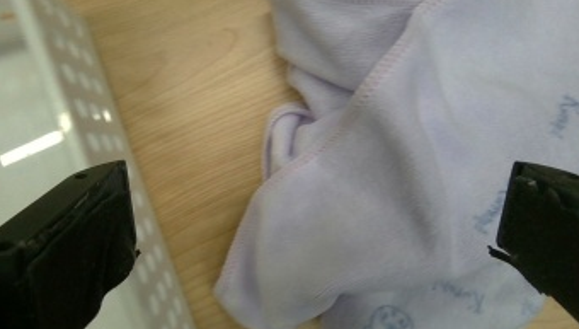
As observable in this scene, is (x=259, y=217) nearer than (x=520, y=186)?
No

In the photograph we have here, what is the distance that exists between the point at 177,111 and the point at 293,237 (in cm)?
9.6

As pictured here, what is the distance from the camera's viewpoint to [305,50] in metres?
0.190

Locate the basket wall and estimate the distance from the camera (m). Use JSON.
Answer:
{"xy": [77, 82], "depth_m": 0.150}

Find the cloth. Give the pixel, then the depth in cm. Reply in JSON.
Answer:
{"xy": [428, 123], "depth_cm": 16.3}

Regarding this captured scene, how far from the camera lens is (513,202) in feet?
0.282

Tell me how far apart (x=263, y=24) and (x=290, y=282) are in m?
0.139

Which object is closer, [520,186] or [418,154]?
[520,186]

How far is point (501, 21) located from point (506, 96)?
3.6 cm

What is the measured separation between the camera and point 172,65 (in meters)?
0.205

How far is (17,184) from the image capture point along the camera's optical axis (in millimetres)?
200

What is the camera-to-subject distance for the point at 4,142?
0.198 metres

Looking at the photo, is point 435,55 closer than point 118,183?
No

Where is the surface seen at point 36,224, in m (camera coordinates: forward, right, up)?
(0.059, -0.042, -0.010)

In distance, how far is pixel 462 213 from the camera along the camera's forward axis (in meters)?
0.163

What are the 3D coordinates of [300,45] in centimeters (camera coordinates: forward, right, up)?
(19.0, 0.6, 6.1)

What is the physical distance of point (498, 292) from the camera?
192 mm

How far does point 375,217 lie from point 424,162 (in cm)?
3.2

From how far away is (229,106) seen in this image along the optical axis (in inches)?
8.21
